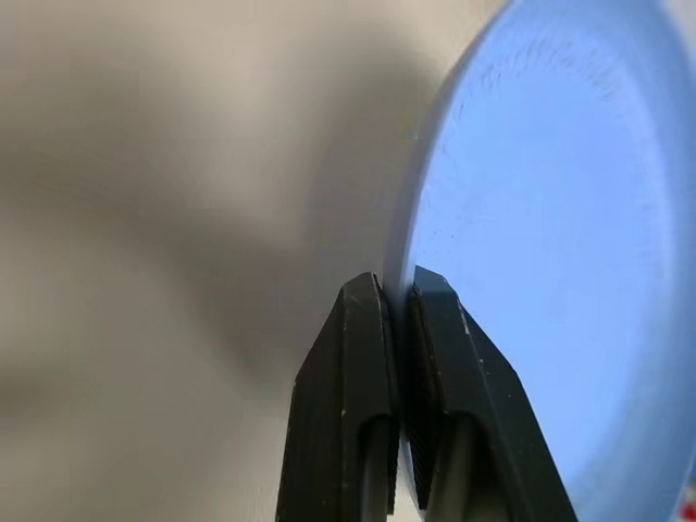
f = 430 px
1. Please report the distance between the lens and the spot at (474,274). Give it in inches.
4.8 in
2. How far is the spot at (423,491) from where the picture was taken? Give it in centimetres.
6.9 cm
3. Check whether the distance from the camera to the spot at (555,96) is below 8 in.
yes
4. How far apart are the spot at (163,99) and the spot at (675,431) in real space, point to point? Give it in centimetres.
22.5 cm
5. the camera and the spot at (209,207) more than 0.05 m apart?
yes
